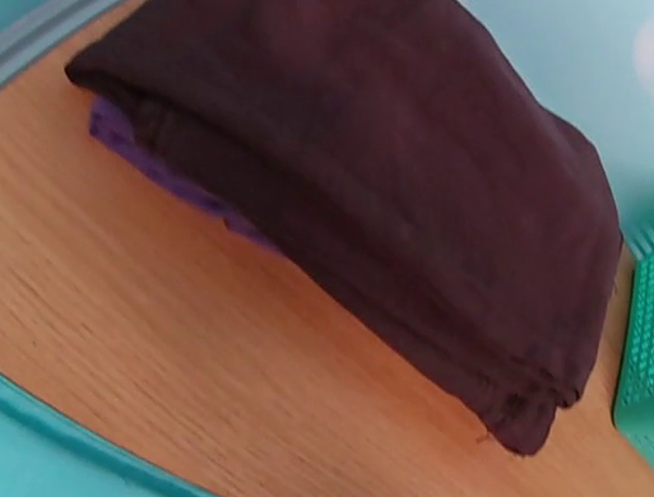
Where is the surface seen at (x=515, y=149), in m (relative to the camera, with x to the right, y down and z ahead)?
(0.118, -0.063, 0.318)

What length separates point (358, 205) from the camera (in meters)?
0.254

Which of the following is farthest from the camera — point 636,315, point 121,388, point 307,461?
point 636,315

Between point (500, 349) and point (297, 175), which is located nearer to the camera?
point (297, 175)

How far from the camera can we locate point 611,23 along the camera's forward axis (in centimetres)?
40.3

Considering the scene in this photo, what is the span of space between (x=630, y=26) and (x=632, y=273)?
25.2 cm

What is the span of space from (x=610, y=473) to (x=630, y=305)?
0.172m

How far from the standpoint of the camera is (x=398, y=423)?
29.2 centimetres

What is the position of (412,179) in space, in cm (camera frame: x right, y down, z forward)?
(4.5, -3.7, 28.2)

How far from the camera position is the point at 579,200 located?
12.77 inches

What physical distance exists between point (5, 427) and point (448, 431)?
0.808 ft

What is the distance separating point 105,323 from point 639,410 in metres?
0.399

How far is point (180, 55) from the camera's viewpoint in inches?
9.91

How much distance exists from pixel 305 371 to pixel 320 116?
0.131m

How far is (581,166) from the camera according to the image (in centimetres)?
34.4

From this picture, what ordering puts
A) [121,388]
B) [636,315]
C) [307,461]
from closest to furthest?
[121,388] < [307,461] < [636,315]

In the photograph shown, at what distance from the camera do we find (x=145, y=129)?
23.3cm

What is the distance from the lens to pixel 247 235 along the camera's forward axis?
0.281 m

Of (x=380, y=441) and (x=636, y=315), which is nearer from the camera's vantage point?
(x=380, y=441)

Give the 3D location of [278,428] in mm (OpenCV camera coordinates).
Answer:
(-24, 89, 257)

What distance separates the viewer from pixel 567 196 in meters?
0.322

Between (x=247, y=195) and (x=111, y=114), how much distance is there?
0.084m

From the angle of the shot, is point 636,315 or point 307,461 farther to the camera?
point 636,315
